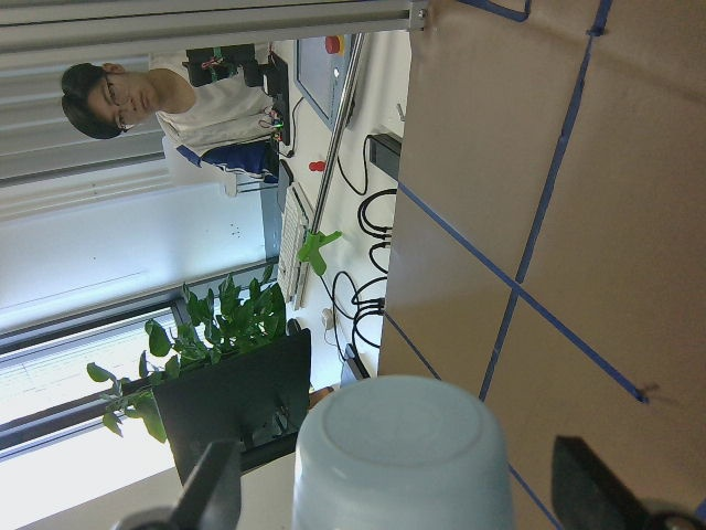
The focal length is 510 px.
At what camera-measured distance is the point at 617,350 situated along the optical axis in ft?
1.466

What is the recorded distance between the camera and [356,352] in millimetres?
1173

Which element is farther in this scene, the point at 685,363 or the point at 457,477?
the point at 685,363

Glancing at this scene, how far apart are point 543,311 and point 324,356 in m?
0.972

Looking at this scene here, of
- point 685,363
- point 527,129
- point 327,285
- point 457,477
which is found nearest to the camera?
point 457,477

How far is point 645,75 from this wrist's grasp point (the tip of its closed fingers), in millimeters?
336

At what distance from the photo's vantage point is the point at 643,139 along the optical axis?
37.3cm

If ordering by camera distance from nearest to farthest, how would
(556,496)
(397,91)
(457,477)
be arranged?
(457,477) → (556,496) → (397,91)

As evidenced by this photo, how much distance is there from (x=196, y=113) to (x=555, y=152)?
4.150ft

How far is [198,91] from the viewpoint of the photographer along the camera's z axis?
4.781ft

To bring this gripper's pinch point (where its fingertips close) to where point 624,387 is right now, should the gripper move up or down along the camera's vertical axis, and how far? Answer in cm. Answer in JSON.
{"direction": "down", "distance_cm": 4.9}

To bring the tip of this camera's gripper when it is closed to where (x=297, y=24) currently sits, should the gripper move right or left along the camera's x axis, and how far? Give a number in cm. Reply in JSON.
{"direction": "left", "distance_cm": 6.6}

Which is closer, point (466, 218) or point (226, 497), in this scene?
point (226, 497)

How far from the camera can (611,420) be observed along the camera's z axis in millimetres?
474

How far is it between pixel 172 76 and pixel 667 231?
4.587ft

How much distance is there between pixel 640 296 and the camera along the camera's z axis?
0.411 m

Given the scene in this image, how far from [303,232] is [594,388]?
86.8 cm

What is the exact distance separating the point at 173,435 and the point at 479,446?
1022 millimetres

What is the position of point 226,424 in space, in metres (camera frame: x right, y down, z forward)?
(-0.271, 0.336, 1.082)

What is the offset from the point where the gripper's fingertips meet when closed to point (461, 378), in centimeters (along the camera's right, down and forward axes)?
(13.1, 9.4, 52.9)

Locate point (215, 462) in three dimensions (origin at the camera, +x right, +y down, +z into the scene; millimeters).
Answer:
(-36, 50, 131)

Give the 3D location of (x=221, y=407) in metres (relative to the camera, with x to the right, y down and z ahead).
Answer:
(-0.271, 0.289, 1.038)

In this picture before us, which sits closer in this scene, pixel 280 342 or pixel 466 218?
pixel 466 218

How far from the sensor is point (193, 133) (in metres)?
1.533

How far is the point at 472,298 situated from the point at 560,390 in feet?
0.477

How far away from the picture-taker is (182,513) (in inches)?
4.35

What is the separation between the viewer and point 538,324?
0.526 meters
